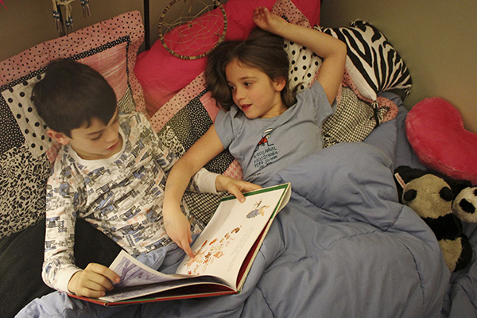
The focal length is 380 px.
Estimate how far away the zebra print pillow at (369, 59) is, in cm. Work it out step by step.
Edges: (314, 27), (409, 93)
Physical span ≈ 40.3 cm
Span in the image = √((409 − 314)² + (93 − 27)²) = 116 px
Depth = focal length × physical span ÷ span in the image = 380 × 40.3 ÷ 116 = 132.0 cm
